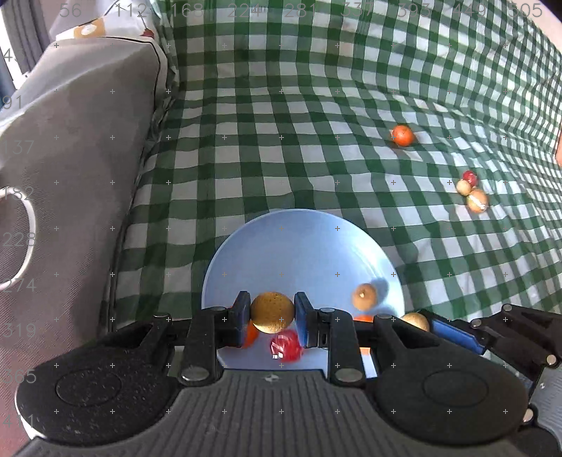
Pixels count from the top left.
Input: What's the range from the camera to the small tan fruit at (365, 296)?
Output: The camera is 0.237 m from the small tan fruit at (365, 296).
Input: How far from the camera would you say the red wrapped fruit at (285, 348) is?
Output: Close to 0.202 m.
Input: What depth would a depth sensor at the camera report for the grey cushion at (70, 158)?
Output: Approximately 0.164 m.
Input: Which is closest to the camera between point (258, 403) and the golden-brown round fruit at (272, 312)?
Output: Point (258, 403) is the nearer one.
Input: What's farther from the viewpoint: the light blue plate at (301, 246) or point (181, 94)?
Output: My answer is point (181, 94).
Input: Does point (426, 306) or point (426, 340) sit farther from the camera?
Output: The more distant is point (426, 306).
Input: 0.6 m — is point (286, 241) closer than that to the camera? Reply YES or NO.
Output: YES.
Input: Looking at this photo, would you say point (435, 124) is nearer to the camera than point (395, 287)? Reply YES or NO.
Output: NO.
